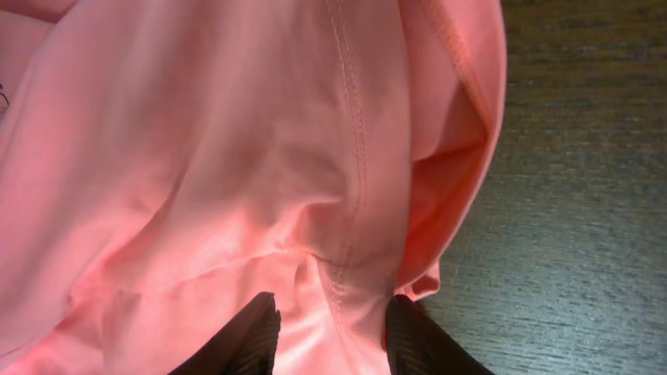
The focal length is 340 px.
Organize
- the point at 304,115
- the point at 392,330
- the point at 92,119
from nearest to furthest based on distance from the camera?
the point at 392,330
the point at 304,115
the point at 92,119

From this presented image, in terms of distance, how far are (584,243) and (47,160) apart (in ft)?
0.677

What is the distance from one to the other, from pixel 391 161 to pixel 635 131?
2.80 inches

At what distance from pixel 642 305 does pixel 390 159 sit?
0.095 metres

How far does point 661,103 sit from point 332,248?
0.337 feet

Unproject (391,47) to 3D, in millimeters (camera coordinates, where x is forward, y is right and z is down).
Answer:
(98, 18, -40)

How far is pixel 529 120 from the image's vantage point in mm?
104

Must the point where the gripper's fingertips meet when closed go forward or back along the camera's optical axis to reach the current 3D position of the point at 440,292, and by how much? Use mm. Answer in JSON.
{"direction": "forward", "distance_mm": 32}

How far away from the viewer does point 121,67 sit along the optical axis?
123 millimetres

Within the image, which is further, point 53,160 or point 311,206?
point 53,160

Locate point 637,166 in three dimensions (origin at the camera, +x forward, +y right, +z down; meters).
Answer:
(0.100, 0.091, -0.006)

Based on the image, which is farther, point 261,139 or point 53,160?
point 53,160

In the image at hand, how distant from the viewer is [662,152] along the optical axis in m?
0.097

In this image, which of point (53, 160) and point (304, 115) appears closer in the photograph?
point (304, 115)

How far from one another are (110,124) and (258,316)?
102 mm

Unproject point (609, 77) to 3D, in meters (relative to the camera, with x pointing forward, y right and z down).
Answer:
(0.096, 0.080, -0.031)

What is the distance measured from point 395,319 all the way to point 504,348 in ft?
0.223

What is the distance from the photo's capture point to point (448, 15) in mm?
98

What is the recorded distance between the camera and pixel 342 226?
0.108m

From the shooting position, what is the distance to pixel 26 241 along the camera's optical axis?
15.4 cm

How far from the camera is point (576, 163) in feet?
0.341

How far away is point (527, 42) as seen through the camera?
0.100 m

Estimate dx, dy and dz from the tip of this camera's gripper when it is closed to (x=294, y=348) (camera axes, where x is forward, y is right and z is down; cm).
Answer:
(4.2, -1.4, 3.1)

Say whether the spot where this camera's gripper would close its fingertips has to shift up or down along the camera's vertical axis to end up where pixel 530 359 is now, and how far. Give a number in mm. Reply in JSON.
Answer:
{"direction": "down", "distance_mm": 29}

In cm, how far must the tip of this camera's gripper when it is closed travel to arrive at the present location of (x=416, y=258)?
3.6

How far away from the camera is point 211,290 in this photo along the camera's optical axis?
0.455 ft

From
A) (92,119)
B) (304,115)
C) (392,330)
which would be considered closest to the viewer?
(392,330)
